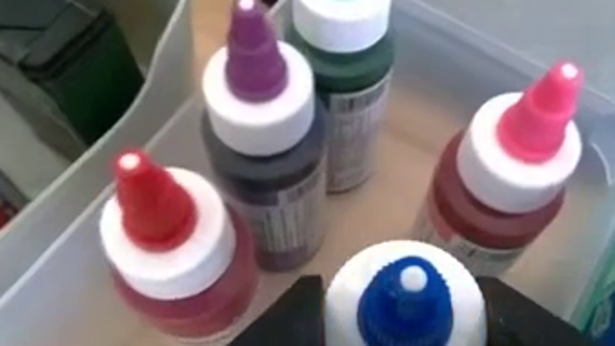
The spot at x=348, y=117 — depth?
Roughly 190 mm from the viewpoint.
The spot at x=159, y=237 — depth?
Roughly 122 mm from the viewpoint.
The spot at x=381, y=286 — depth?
Roughly 87 mm from the viewpoint.
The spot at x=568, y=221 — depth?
Roughly 223 mm from the viewpoint.
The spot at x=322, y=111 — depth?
Roughly 162 mm from the viewpoint.
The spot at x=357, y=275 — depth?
Roughly 96 mm from the viewpoint.
